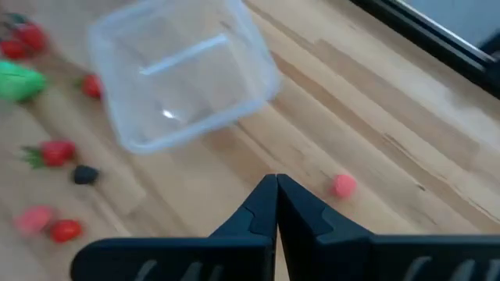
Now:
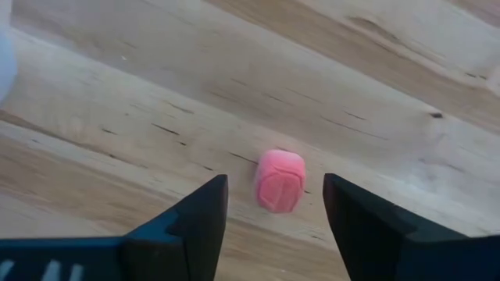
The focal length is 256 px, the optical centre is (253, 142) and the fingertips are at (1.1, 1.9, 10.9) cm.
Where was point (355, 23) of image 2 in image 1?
[388, 137]
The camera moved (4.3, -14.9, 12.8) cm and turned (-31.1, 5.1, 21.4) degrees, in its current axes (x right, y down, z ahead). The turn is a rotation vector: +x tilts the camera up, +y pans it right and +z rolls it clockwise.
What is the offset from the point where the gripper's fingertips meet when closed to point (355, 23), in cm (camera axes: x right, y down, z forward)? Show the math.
In image 1: (388, 137)
Lens distortion: small
Corrected for the turn = (388, 137) rotated by (31.1, -5.1, -21.4) degrees = (346, -72)
Parallax in y = -72 - 23 = -95 px
Pixels from centre = -72 - 142 = -214 px
Depth = (focal length * move down - pixels from centre * move ahead) / parallax = (256 * (-14.9) - (-214) * 12.8) / (-95) = (-3814.4 - (-2739.2)) / (-95) = -1075.2 / (-95) = 11.3 cm
Right of the camera = (x - centre x) * depth / focal length = (355 - 253) * 11.3 / 256 = 4.5 cm
Down from the camera = (y - centre y) * depth / focal length = (23 - 142) * 11.3 / 256 = -5.3 cm
From the fingertips = (right, down, depth) - fingertips = (4.5, -5.3, 11.3) - (1.1, 1.9, 10.9) = (3.4, -7.2, 0.4) cm
Would the fingertips close on that exact spot? no
